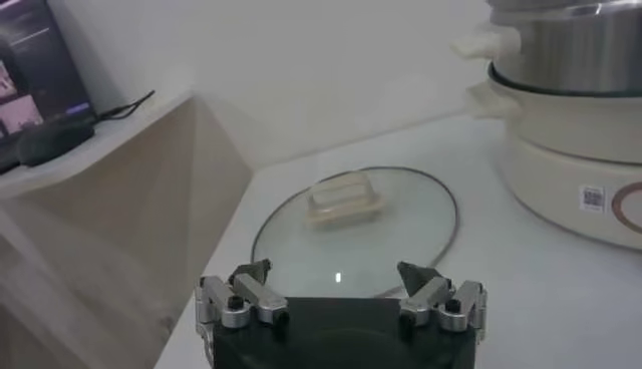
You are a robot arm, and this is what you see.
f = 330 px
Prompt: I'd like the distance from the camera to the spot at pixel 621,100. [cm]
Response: 22.6

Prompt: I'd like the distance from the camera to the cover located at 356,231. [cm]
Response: 43.8

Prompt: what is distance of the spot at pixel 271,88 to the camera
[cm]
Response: 64.6

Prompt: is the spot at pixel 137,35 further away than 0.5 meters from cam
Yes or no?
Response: yes

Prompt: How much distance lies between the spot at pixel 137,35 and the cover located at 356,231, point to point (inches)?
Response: 21.9

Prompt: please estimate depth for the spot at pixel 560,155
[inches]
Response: 11.6

